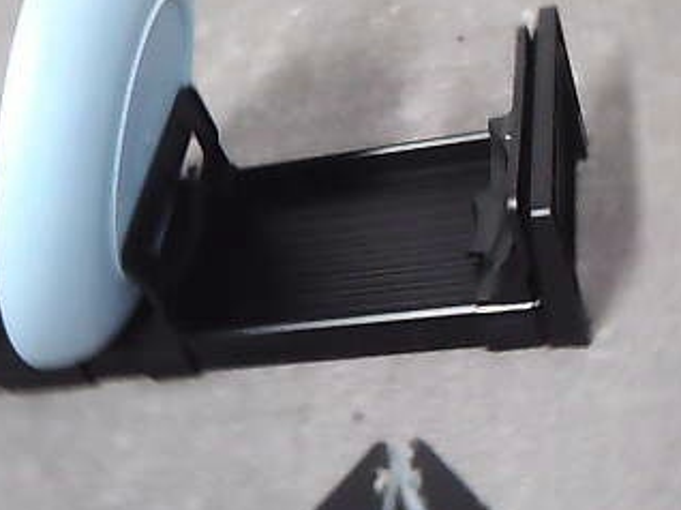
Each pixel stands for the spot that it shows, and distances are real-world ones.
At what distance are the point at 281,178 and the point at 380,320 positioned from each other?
0.119 meters

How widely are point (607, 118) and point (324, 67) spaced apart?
7.07 inches

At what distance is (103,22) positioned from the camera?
327 mm

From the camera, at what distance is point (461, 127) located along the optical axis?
0.488 meters

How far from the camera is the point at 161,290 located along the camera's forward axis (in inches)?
16.25

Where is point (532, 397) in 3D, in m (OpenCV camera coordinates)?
(0.074, 0.055, 0.370)

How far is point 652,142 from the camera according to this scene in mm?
433

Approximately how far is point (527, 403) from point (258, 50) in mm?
316

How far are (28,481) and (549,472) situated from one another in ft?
0.759

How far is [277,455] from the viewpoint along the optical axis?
1.297 ft

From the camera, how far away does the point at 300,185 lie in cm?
48.5

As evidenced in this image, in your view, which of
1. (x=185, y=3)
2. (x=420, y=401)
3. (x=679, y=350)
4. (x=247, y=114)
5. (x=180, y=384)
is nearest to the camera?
(x=679, y=350)

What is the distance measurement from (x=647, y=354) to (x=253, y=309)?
0.178m

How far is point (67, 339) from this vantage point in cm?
37.5

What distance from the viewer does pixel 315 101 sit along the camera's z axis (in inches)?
21.41

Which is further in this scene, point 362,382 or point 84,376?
point 84,376

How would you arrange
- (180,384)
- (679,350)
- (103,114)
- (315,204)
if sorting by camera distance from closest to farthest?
(103,114) < (679,350) < (180,384) < (315,204)

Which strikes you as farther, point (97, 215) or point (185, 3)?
point (185, 3)

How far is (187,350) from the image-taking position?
428 mm

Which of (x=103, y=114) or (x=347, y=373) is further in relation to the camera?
(x=347, y=373)

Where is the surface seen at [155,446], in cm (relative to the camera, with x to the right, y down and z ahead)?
(-8.0, 8.3, 42.2)

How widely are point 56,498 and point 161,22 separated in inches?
8.10

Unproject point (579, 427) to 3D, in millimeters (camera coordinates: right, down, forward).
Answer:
(89, 64, 354)
